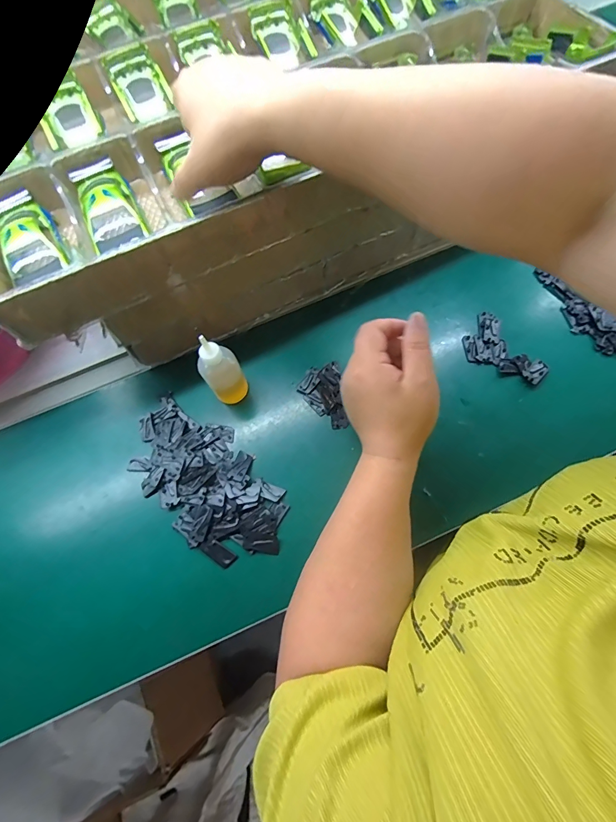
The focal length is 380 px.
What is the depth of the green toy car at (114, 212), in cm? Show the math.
Endpoints: (92, 163), (125, 247)
True size ≈ 8.7 cm
Size in the image = √((125 - 92)² + (247 - 163)²) = 90 px
Distance from the camera = focal length · true size / size in the image = 380 · 8.7 / 90 = 36.7 cm
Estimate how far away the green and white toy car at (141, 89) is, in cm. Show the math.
Endpoints: (122, 50), (156, 120)
True size ≈ 8.7 cm
Size in the image = √((156 - 122)² + (120 - 50)²) = 78 px
Distance from the camera = focal length · true size / size in the image = 380 · 8.7 / 78 = 42.4 cm
